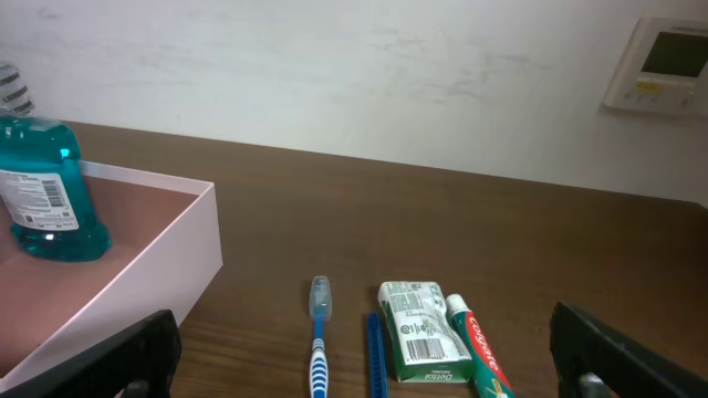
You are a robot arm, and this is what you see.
How far into the scene is the blue comb near (377, 355), counting from the camera? (in cm) Roughly is fine.
27 cm
How far into the scene is the teal bottle near (60, 232), counting from the camera? (in cm) Roughly is fine.
32 cm
How far into the scene is the toothpaste tube near (488, 376), counting from the camera? (in cm) Roughly is fine.
25 cm
How far into the scene is the toothbrush near (321, 296), counting from the camera? (in cm) Roughly is fine.
30 cm
Tell me which way, left or right, the TCP should go for the teal bottle near (60, 232).
left
Relative to my gripper, is the toothpaste tube near (488, 376) on the left or the right?
right
Determine the lateral and vertical displacement of the end effector required to align it with the blue comb near (377, 355) in the end effector's frame. (in cm) Roughly is fine.
right: 2 cm, then down: 15 cm
In this wrist-cam shot, is the toothbrush near (321, 296) right of the fingers? True or false?
false
